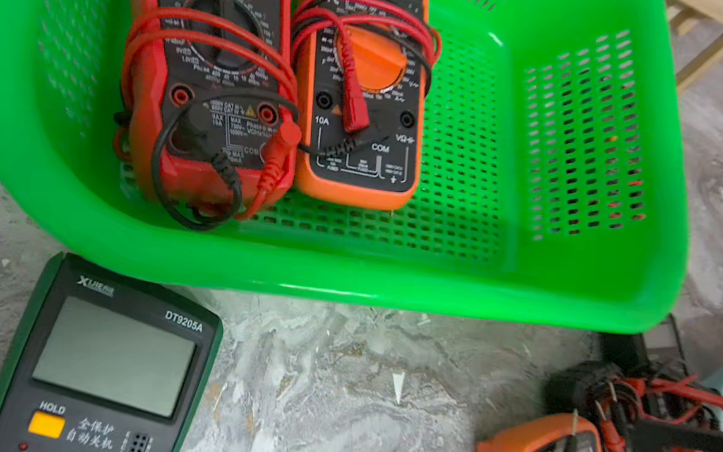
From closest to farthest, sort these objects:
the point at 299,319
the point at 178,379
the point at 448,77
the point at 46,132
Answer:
the point at 46,132
the point at 178,379
the point at 299,319
the point at 448,77

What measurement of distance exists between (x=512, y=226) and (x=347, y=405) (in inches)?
7.45

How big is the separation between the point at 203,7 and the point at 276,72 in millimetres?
43

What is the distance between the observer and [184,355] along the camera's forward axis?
18.9 centimetres

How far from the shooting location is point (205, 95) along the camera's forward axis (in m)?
0.162

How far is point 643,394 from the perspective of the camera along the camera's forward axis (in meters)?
0.367

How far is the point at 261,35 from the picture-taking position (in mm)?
201

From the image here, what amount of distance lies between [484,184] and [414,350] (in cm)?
13.5

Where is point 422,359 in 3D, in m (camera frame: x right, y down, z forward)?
(0.039, 0.086, 0.297)

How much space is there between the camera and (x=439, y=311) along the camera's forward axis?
7.35 inches

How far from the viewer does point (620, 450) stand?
0.320 meters

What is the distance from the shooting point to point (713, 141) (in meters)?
0.580

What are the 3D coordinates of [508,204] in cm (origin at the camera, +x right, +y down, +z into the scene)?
(11.1, -1.4, 36.4)

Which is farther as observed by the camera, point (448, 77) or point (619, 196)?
point (448, 77)

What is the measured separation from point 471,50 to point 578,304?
21.6 cm

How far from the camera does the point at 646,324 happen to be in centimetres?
26.6

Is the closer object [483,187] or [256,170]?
[256,170]

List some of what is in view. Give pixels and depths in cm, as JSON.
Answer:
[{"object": "orange multimeter", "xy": [363, 64], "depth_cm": 24.8}, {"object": "dark green multimeter", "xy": [94, 391], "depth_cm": 16.1}, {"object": "red multimeter", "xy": [213, 64], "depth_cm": 18.2}]
